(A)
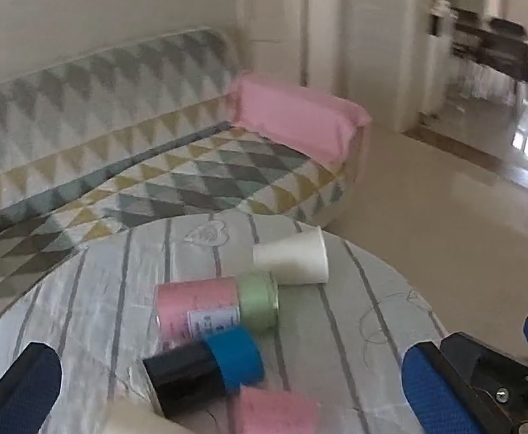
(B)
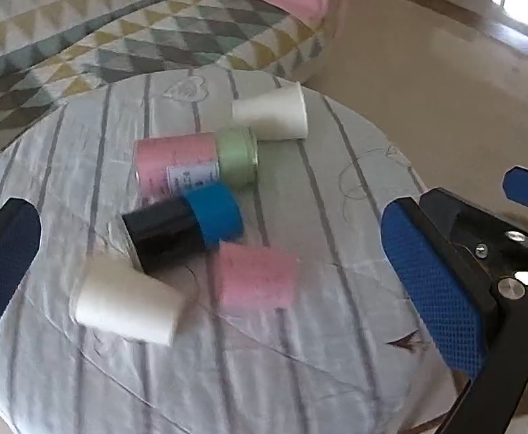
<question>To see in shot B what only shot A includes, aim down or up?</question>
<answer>up</answer>
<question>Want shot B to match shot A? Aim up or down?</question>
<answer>up</answer>
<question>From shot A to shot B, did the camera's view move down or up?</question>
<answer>down</answer>
